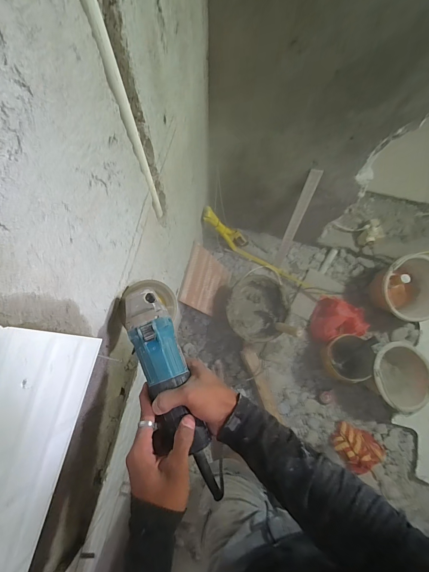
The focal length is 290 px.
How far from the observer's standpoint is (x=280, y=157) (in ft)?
3.07

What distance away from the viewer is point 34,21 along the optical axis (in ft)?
0.63

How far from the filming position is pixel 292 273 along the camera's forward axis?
143.5cm

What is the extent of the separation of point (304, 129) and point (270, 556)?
3.021 feet

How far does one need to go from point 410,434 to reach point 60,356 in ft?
4.70

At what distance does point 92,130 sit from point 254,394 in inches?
49.39

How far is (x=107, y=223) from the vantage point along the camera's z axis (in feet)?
1.23

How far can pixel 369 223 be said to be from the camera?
4.463ft

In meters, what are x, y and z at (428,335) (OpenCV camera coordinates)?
(0.909, 0.215, 1.337)

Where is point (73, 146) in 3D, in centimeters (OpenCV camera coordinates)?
(-13.7, -13.5, 26.8)

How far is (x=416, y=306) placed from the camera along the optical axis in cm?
130.2

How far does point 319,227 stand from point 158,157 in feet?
3.00

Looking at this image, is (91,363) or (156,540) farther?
(91,363)

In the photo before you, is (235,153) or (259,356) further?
(259,356)

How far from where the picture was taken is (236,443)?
15.34 inches

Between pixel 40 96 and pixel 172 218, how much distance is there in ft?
1.65

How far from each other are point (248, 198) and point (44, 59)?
1040mm

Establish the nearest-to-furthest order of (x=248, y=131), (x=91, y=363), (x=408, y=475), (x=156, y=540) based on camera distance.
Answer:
(x=156, y=540) → (x=91, y=363) → (x=248, y=131) → (x=408, y=475)

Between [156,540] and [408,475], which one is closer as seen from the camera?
[156,540]

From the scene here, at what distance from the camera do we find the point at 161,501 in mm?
324

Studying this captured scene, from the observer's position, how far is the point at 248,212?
1.28 metres

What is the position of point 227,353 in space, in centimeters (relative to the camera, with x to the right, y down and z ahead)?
(5.2, 30.9, 133.0)

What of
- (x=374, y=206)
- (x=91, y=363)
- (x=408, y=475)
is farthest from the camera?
(x=374, y=206)
